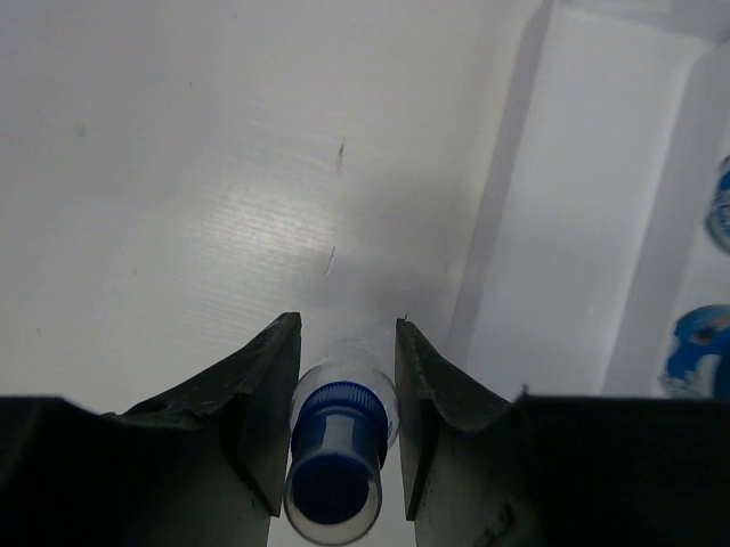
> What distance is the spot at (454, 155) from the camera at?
24.1 cm
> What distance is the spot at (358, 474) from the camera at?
8.0 cm
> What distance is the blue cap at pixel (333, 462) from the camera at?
7.9 cm
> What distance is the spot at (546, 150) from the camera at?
23.8 cm
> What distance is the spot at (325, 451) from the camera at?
8.0 cm
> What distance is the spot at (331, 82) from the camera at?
23.7 cm
